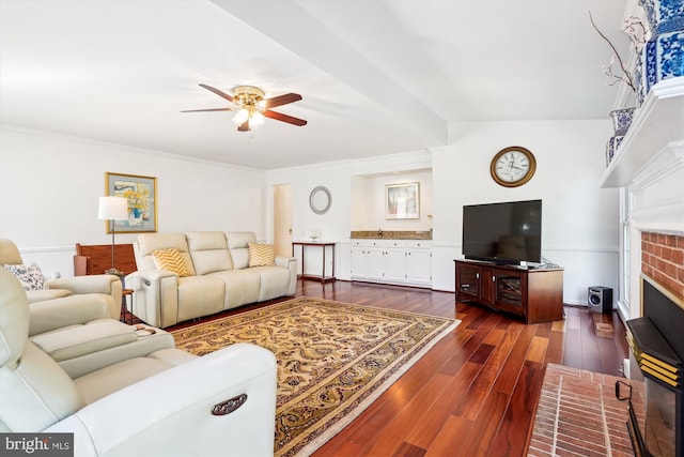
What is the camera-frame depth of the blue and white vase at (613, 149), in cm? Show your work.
Opposite edges: (623, 136), (607, 166)
Real span across the view ≈ 22.9 cm
Apparent span = √((623 − 607)² + (166 − 136)²) = 34 px
Focal length ≈ 330 px
Distance from the camera = focal length × real span / apparent span = 330 × 22.9 / 34 = 222.3 cm
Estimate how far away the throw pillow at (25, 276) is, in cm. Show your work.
Opposite edges: (4, 266), (45, 288)
Real span across the view ≈ 38.1 cm
Apparent span = √((45 − 4)² + (288 − 266)²) = 47 px
Distance from the camera = focal length × real span / apparent span = 330 × 38.1 / 47 = 267.5 cm
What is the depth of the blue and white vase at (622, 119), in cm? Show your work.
Opposite edges: (622, 108), (622, 135)
Real span across the view ≈ 17.8 cm
Apparent span = 135 − 108 = 27 px
Distance from the camera = focal length × real span / apparent span = 330 × 17.8 / 27 = 217.6 cm
